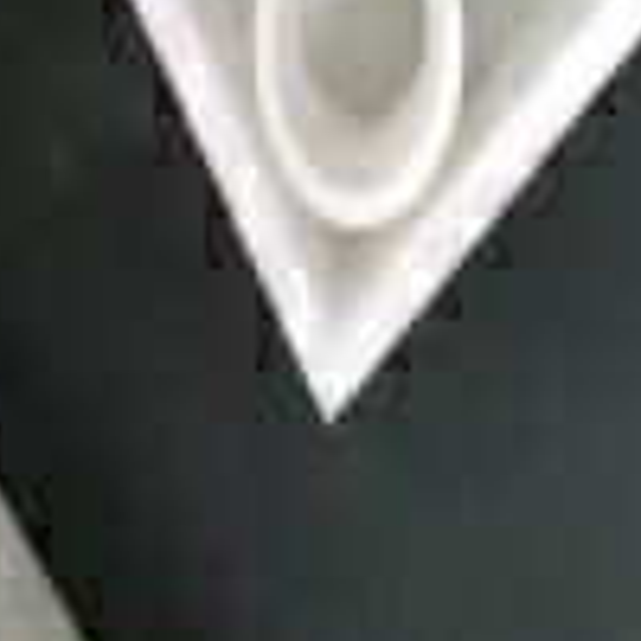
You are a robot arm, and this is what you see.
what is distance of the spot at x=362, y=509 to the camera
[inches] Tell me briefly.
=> The spot at x=362, y=509 appears at a camera distance of 8 inches.
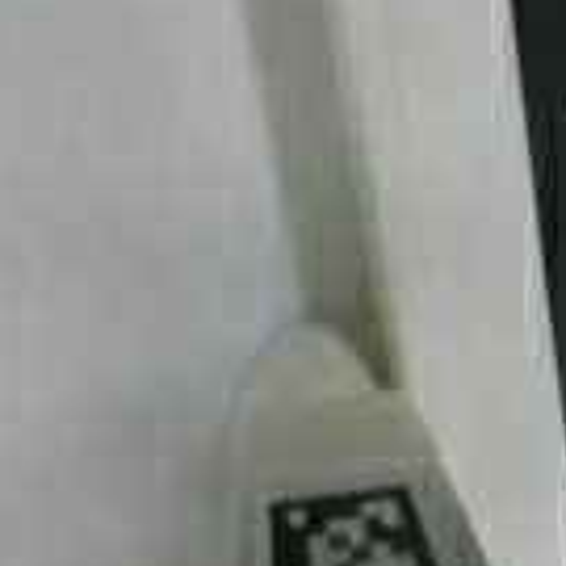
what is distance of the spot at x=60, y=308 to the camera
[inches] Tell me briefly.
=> The spot at x=60, y=308 appears at a camera distance of 5 inches.
